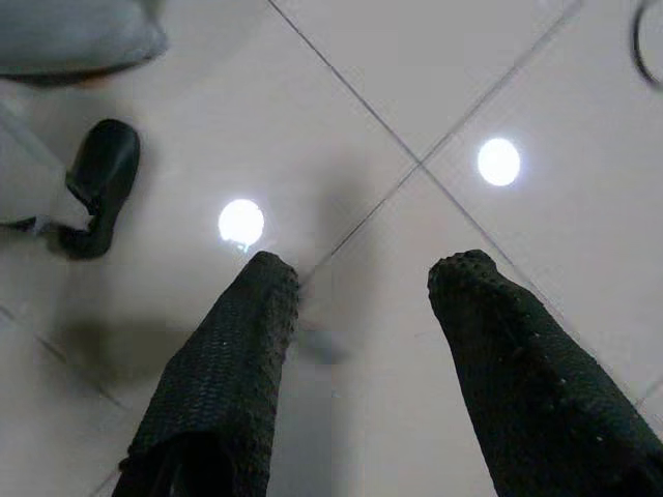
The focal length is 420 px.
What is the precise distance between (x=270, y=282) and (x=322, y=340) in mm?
578

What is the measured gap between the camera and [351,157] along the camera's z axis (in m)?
0.64

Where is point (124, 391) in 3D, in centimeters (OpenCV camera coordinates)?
(-30.4, 21.5, 60.8)

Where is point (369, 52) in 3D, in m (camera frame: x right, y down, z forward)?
(0.058, -0.295, 0.627)

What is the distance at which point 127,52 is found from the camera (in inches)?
20.17

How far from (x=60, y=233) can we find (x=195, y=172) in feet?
0.64

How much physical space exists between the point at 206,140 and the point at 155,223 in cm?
14.2

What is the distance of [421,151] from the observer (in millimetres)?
651

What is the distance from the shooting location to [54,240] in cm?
58.5

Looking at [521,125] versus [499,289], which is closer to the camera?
[499,289]

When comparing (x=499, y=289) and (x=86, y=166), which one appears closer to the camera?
(x=499, y=289)

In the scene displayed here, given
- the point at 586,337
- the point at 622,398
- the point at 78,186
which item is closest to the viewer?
the point at 622,398

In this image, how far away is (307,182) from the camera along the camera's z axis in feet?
2.06

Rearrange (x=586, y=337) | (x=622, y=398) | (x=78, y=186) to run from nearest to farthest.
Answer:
(x=622, y=398)
(x=78, y=186)
(x=586, y=337)

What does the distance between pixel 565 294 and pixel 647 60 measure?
0.42 m

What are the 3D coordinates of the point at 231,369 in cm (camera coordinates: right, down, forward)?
(-1.5, 1.9, 6.3)

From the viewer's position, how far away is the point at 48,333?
590 millimetres

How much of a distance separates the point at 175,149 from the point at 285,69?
0.651 ft

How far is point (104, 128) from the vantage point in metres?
0.55

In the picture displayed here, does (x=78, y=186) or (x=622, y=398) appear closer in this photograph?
(x=622, y=398)

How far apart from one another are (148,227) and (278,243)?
0.19 m

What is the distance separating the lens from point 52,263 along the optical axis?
586mm

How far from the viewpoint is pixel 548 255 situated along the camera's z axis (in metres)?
0.70
